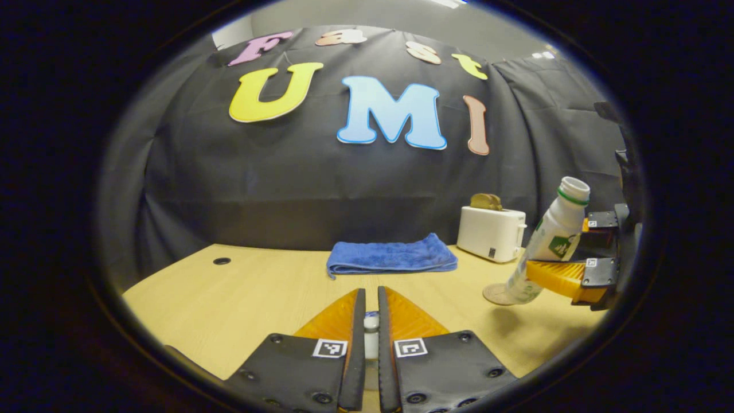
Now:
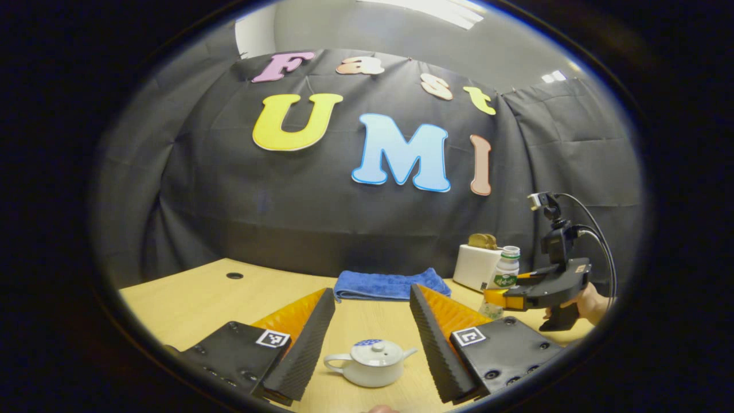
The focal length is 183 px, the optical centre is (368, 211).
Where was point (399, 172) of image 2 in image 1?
[390, 130]
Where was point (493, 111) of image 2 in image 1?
[485, 76]
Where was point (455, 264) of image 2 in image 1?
[457, 228]
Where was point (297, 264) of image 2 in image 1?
[287, 239]
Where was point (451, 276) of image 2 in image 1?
[454, 242]
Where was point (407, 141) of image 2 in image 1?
[396, 100]
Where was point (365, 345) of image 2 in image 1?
hidden
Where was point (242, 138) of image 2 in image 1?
[219, 116]
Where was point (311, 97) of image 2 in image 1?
[289, 68]
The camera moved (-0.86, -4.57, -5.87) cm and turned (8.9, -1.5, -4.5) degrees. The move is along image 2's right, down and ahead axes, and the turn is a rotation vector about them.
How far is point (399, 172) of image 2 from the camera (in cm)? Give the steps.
Same point in image 1: (390, 130)
Lens distortion: too large to triangulate
Depth by eye ≈ 65.7 cm
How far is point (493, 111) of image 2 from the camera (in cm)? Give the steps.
Same point in image 1: (485, 76)
Lens distortion: too large to triangulate
Depth by eye ≈ 78.9 cm
